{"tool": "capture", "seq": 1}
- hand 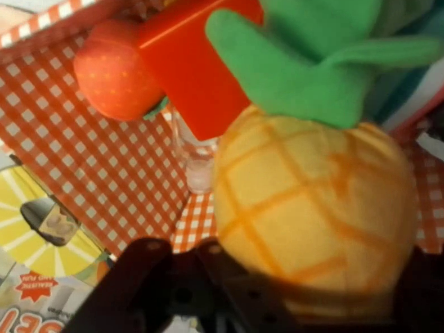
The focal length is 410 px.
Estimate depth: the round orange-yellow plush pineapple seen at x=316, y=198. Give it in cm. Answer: 11.0
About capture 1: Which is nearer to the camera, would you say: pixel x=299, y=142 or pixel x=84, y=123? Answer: pixel x=299, y=142
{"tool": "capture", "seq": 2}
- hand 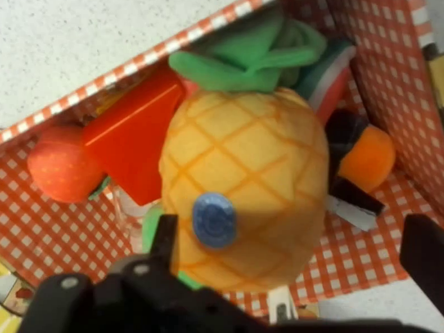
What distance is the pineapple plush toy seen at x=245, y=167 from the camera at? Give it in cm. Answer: 16.8
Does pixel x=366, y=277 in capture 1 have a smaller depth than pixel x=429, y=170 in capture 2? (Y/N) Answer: Y
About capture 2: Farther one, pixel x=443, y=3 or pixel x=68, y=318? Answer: pixel x=443, y=3
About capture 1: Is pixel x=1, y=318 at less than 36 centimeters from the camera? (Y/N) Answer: Y
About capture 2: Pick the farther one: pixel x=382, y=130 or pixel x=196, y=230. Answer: pixel x=382, y=130
